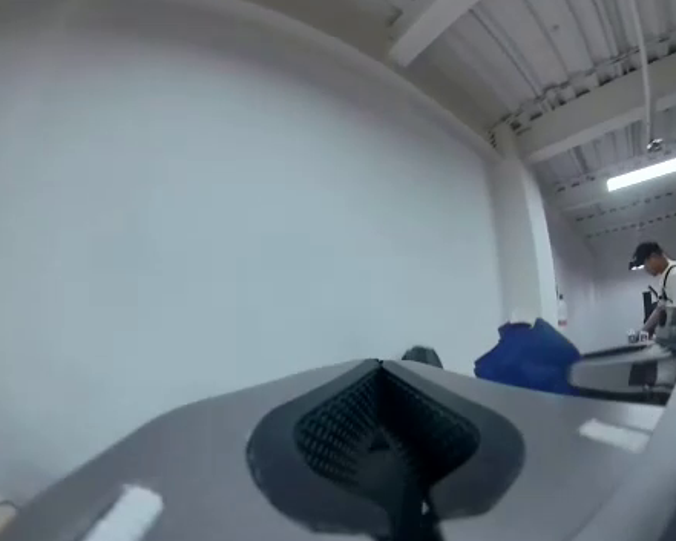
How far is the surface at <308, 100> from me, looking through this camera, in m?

1.057 m

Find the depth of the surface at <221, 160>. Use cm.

82.2 cm

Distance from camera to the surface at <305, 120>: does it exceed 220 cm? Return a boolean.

False

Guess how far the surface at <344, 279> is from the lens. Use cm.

101.9 cm

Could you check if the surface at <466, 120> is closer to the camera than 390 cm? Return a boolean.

True

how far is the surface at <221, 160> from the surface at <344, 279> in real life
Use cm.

71.4 cm

